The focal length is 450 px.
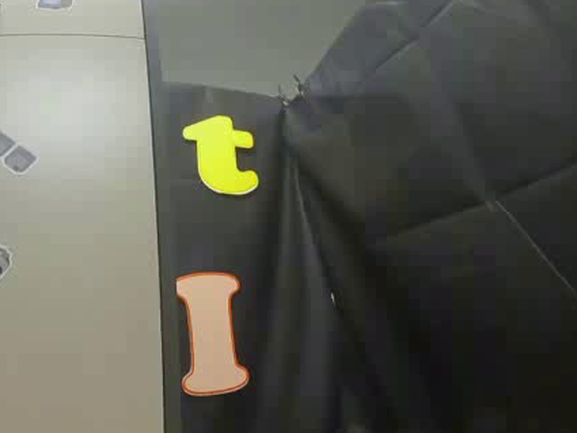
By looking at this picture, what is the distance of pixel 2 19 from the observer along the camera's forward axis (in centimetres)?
43.4

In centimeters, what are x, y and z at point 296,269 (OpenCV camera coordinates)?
(2.3, 16.1, 119.0)

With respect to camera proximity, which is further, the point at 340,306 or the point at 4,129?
the point at 340,306

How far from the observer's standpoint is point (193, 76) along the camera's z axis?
1.301 meters

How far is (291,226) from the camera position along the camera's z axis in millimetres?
1235

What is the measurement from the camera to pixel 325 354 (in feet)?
3.662

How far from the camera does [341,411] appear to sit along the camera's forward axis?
1.080m

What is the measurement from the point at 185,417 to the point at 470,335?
2.227ft

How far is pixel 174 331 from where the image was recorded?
375 mm

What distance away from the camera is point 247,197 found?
121.3 centimetres

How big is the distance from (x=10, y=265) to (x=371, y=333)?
84.5 centimetres

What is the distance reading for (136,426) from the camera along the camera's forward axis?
1.079ft

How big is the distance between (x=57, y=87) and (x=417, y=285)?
70.8 cm

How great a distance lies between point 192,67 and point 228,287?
798 mm

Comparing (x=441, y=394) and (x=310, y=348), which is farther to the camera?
(x=310, y=348)

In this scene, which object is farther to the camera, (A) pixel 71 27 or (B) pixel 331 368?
(B) pixel 331 368

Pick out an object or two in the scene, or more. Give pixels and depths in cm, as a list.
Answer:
- pale grey double-door shoe cabinet (18, 353): 30.1 cm

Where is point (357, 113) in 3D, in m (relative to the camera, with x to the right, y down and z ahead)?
(0.173, -0.270, 0.984)
